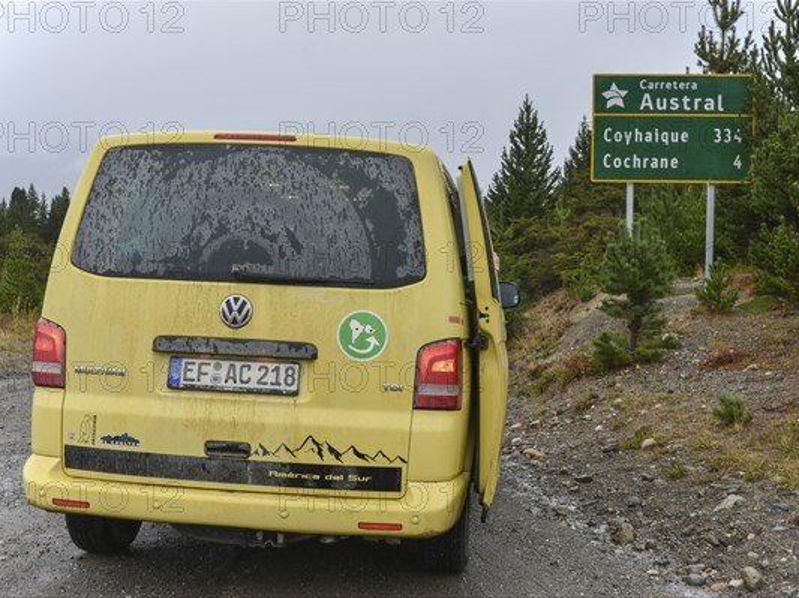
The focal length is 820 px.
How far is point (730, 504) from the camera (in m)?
5.41
